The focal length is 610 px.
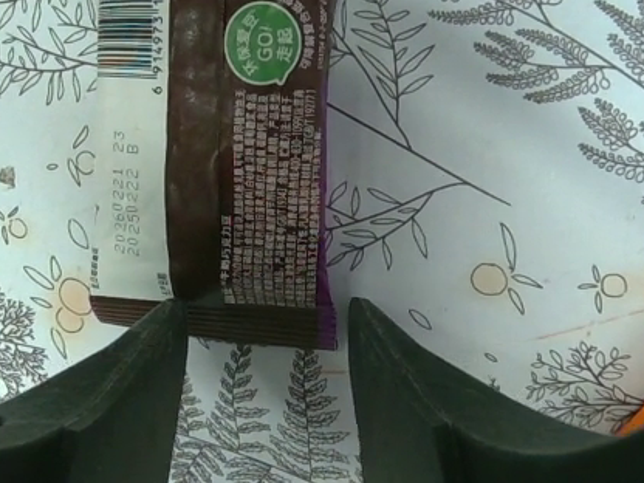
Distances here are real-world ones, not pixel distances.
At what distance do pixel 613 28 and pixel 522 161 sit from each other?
3.3 centimetres

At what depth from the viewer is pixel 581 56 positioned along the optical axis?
0.440ft

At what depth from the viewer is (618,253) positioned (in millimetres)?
143

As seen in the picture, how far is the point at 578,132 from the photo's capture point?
0.138 m

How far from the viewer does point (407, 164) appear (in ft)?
0.472

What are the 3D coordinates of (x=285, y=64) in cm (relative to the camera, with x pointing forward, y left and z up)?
(12.2, 0.7, 3.6)

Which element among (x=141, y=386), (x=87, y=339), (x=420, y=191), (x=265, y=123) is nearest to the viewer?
(x=141, y=386)

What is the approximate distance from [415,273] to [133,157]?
72 millimetres

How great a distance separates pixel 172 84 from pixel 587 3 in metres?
0.089

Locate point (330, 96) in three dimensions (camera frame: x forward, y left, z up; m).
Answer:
(0.142, -0.002, 0.034)

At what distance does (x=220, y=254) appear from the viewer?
13.4 cm

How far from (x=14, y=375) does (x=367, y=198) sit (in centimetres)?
11.5

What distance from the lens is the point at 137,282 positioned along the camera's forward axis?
0.144 m

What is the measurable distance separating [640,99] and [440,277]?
58 mm

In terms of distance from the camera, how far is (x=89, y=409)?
0.257 feet

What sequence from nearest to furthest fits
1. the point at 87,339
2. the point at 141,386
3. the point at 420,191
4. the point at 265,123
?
the point at 141,386 → the point at 265,123 → the point at 420,191 → the point at 87,339

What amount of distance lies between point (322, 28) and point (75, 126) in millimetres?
71

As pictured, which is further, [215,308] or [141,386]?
[215,308]

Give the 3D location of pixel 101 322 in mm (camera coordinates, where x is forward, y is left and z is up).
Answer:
(163, 61, -22)

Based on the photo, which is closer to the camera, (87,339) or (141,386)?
(141,386)

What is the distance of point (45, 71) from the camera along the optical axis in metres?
0.148

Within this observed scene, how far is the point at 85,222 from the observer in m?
0.157

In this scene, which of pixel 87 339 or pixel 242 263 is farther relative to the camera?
pixel 87 339
